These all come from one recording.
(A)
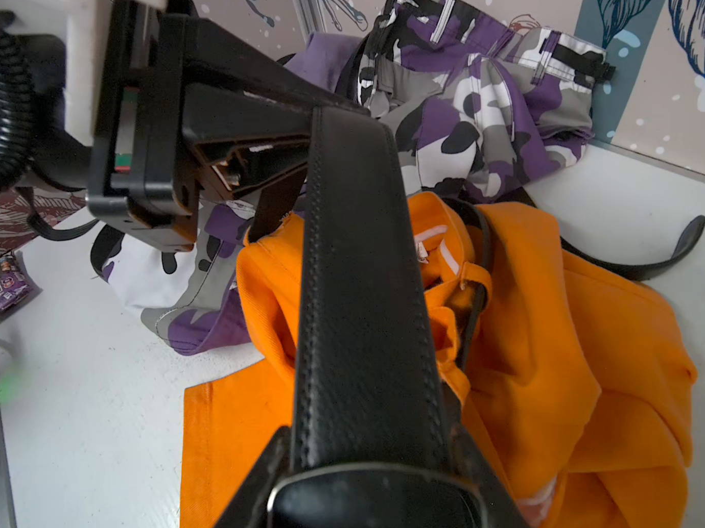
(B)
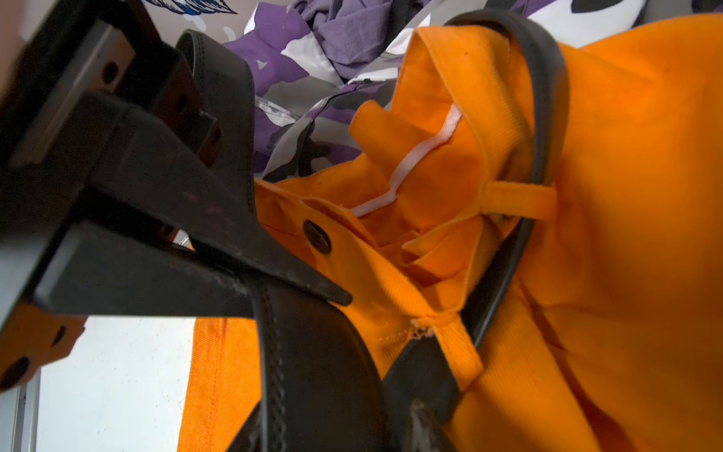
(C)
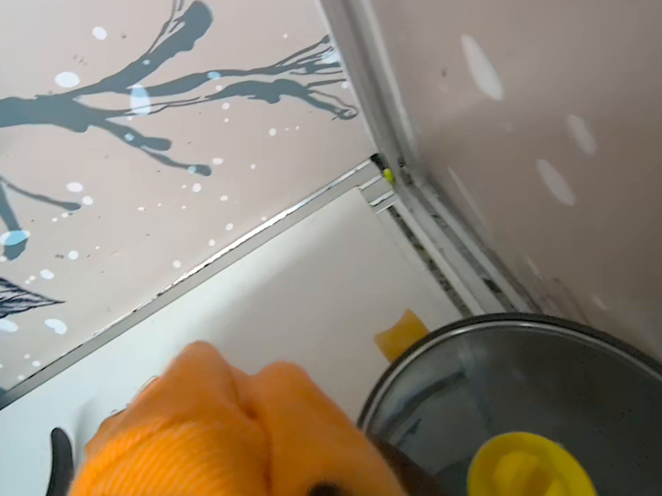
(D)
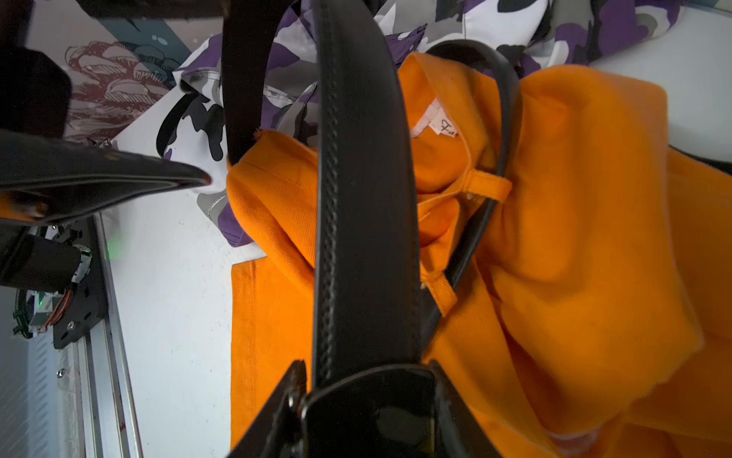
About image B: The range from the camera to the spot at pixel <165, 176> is 0.075 m.
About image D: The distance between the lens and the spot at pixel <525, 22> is 0.201 m.
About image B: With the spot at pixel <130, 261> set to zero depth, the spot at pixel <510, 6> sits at 0.192 m.
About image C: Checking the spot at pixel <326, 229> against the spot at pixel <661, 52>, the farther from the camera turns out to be the spot at pixel <326, 229>.
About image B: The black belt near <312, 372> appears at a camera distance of 0.076 m.
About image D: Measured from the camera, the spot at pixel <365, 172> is 0.075 m away.
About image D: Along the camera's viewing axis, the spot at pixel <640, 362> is 0.094 m out.
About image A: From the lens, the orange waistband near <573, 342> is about 0.189 m away.
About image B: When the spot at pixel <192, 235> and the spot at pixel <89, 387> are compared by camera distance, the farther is the spot at pixel <89, 387>.
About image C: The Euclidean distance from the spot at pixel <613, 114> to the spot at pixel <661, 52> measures 0.037 m.
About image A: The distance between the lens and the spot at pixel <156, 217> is 0.137 m.
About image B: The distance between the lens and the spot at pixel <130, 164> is 0.071 m.
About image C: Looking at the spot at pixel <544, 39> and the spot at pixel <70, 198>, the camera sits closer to the spot at pixel <544, 39>.
